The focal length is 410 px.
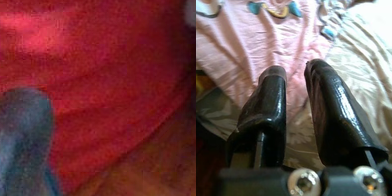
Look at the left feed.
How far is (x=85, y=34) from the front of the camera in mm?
375

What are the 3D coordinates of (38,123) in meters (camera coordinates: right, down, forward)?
(-0.013, 0.005, 0.087)

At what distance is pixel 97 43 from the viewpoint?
39.6cm

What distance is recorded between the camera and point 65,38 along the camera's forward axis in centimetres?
35.9

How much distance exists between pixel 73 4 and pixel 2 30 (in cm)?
6.3

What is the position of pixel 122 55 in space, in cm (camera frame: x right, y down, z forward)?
(2.7, -4.7, 44.6)

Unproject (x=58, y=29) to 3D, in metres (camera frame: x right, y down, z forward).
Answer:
(-0.033, -0.058, 0.344)

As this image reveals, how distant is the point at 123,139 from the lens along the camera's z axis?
0.575m

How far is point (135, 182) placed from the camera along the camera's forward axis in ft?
2.086

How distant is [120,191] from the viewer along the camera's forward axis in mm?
626

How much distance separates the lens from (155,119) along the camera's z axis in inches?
24.45

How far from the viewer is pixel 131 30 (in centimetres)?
43.2

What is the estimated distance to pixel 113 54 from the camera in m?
0.430
